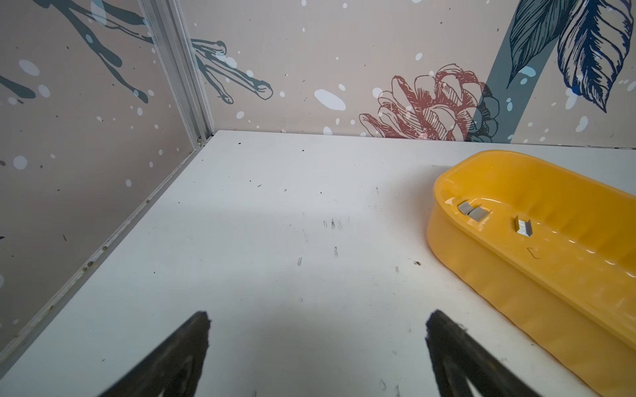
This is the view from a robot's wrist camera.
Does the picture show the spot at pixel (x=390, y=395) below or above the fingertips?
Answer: below
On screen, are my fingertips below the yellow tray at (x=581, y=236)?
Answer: yes
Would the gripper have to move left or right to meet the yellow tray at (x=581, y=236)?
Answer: right
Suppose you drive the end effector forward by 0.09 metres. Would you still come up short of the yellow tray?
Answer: yes
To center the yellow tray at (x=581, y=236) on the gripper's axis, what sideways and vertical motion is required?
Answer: right by 0.284 metres, down by 0.057 metres
